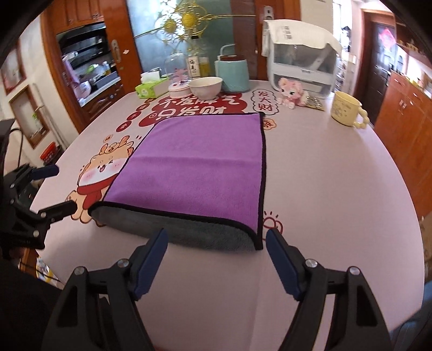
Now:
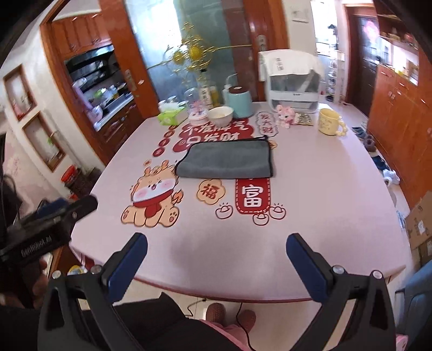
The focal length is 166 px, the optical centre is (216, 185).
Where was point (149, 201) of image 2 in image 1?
[92, 186]
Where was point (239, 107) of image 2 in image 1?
[232, 79]
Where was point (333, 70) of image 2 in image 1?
[342, 71]
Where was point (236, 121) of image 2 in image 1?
[225, 94]
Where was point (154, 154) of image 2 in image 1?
[118, 129]
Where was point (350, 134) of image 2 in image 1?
[369, 129]
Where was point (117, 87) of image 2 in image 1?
[111, 64]
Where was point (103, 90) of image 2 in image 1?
[95, 65]
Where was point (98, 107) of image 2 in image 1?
[87, 82]
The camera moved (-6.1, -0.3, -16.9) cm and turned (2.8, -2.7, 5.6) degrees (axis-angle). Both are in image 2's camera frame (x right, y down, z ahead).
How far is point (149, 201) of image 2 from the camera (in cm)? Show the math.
Match in image 1: (92, 186)
Lens distortion: too large to triangulate
Depth by eye ≈ 48.4 cm
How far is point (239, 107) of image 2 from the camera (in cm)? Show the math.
Match in image 1: (232, 79)
Lens distortion: too large to triangulate
Depth by eye ≈ 65.7 cm
